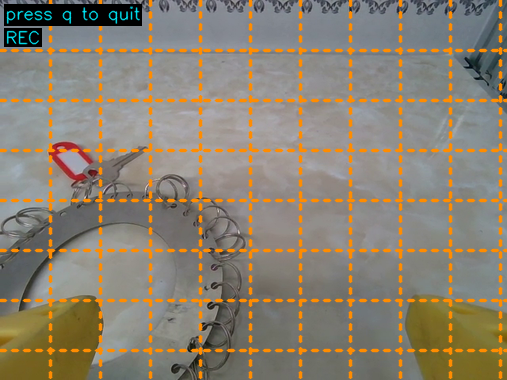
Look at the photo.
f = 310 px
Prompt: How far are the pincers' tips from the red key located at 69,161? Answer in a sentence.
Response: The straight-line distance between the gripper tips and the red key located at 69,161 is 22 cm.

